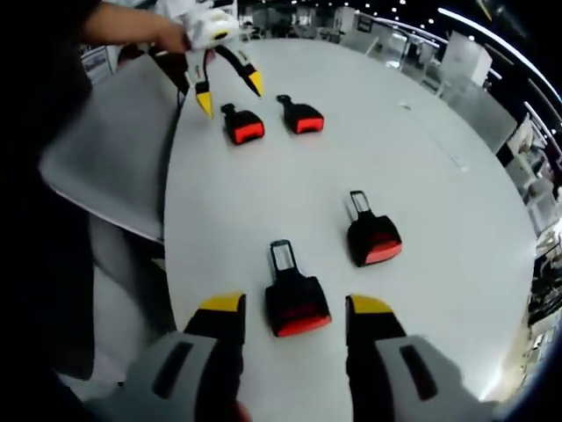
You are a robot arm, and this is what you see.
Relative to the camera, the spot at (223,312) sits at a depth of 8 cm.
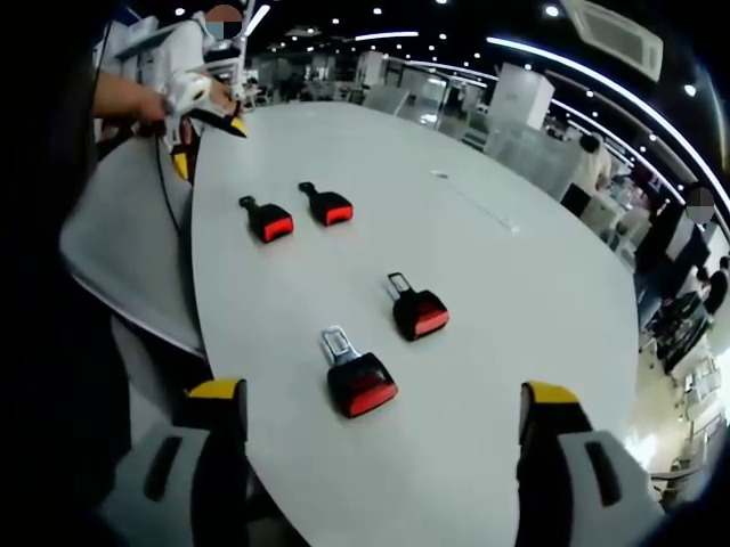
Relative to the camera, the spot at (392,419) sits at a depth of 19 cm.
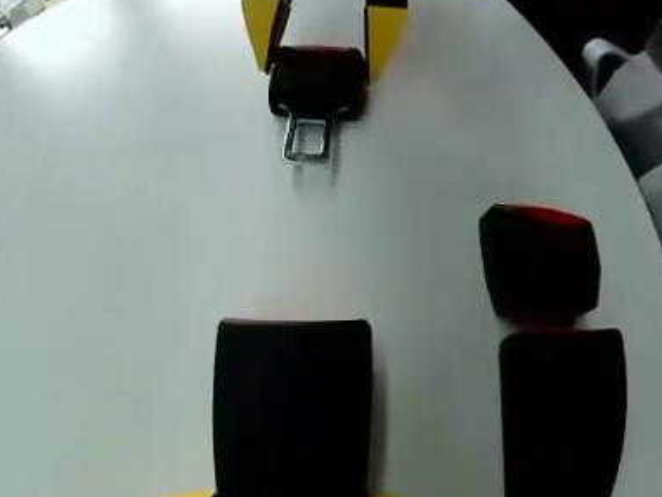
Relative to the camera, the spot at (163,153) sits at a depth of 18 cm.
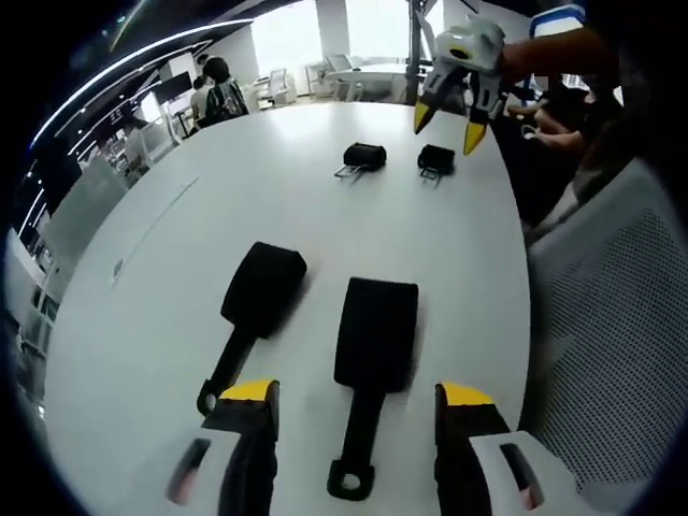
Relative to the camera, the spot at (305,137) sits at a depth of 37 cm.
